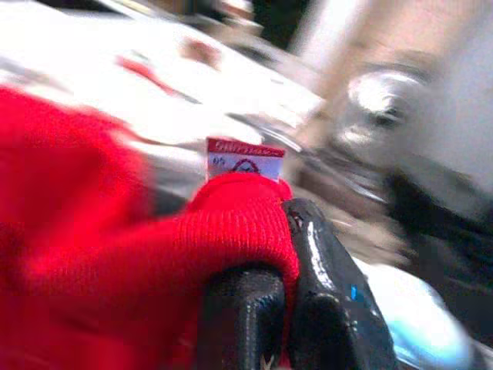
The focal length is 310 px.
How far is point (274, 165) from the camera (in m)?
0.105
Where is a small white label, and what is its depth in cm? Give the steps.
Pixel: (244, 158)
Endpoints: (208, 158), (283, 160)
Span in the image = sqrt((283 - 208)^2 + (160 - 158)^2) = 75 px
Real span: about 2.6 cm
Depth = focal length * real span / span in the image = 310 * 2.6 / 75 = 10.7 cm
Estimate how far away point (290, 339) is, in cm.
6.1
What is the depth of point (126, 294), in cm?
6.5
